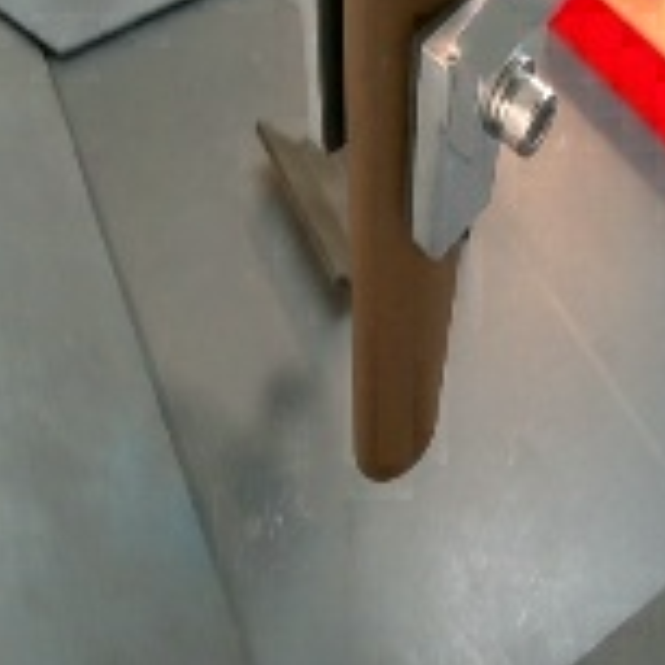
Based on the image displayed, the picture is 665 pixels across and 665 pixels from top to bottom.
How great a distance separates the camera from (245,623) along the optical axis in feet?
1.225

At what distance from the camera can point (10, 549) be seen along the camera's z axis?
0.313 m

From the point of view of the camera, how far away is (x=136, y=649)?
322 millimetres

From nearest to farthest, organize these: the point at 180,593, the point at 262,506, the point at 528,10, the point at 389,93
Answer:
the point at 528,10
the point at 389,93
the point at 180,593
the point at 262,506

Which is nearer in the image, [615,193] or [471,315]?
[471,315]

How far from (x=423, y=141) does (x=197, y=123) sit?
44.0 cm

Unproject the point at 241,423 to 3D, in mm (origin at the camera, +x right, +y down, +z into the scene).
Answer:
(-56, 42, 424)

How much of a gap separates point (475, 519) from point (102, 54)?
42.5 centimetres

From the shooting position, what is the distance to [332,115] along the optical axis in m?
0.149

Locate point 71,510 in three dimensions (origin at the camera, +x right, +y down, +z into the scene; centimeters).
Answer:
(-12.8, 6.5, 34.2)

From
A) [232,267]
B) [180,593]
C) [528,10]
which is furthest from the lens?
[232,267]

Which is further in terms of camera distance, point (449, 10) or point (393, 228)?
point (393, 228)

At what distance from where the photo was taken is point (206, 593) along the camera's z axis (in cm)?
36.2

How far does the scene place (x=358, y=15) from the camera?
0.123 meters

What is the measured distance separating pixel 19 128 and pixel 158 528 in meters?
0.263

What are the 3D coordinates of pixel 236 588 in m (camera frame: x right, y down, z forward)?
(-0.052, 0.106, 0.382)

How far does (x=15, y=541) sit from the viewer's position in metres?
0.316

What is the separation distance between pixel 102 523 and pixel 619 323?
1.057 ft

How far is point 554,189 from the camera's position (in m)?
0.483

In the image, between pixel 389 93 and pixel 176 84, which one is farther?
pixel 176 84

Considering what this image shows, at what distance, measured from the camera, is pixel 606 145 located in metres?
0.497

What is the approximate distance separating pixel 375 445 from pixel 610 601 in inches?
8.42

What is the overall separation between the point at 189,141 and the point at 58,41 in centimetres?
14.5
